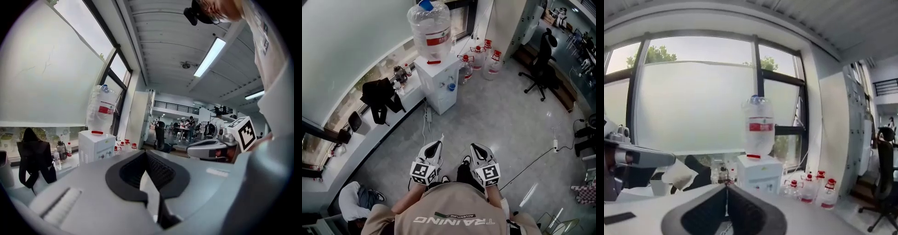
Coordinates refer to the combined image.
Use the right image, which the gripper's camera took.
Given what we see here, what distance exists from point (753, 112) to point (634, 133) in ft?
4.604

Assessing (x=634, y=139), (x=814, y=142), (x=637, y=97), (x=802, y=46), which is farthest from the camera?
(x=802, y=46)

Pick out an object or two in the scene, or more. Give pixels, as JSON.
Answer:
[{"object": "white water dispenser", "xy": [760, 171]}]

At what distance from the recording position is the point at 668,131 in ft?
3.219

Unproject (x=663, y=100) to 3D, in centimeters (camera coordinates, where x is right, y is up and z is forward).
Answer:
(-104.1, 24.3, 98.7)

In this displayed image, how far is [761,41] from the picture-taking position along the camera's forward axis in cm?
157.8

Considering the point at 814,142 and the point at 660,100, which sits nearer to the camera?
the point at 660,100

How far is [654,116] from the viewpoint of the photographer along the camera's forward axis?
92.2 centimetres

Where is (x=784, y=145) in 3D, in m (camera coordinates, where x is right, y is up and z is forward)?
(0.565, -0.461, 1.697)

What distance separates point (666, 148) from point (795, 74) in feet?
7.806

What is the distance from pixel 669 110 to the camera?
101.0 cm

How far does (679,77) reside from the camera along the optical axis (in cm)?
108.6

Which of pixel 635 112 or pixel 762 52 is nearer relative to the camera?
pixel 635 112

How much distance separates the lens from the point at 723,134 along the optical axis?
1.241m

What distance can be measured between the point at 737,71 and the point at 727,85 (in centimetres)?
25.0

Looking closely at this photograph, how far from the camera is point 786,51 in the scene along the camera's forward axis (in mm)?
1785

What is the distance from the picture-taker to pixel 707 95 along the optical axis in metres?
1.206

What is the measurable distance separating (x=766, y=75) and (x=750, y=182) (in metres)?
1.357
